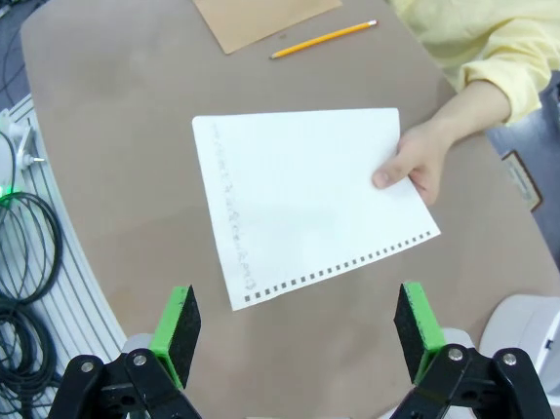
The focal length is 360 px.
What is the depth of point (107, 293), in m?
0.418
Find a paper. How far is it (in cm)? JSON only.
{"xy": [300, 216], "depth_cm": 45.4}
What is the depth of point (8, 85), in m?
1.329
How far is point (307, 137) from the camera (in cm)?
47.3
